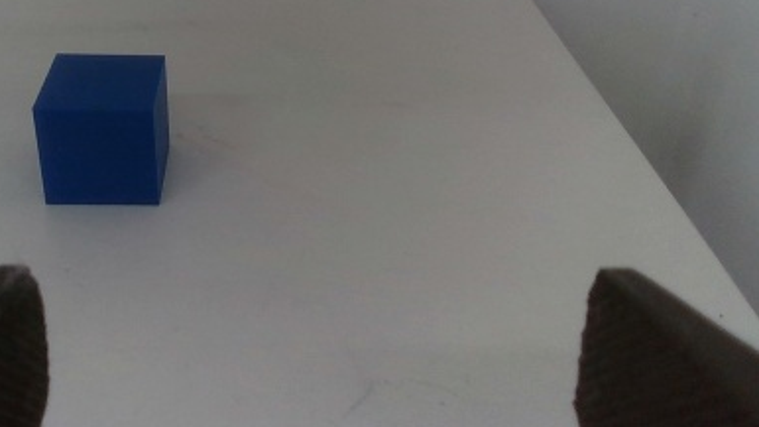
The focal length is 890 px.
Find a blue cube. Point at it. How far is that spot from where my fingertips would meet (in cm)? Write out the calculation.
Where the fingertips would meet: at (321, 323), depth: about 11.9 cm
Blue cube: at (101, 130), depth: about 38.6 cm
Ahead = object depth - fingertip depth = 38.6 - 11.9 = 26.7 cm
Right of the fingertips: about -8.1 cm
Down from the fingertips: about -1.2 cm
Straight-line distance = sqrt(ahead^2 + right^2 + down^2) = sqrt(26.7^2 + (-8.1)^2 + (-1.2)^2) = 27.9 cm
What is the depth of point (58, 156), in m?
0.394
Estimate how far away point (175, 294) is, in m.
0.358
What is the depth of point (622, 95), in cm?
72.6
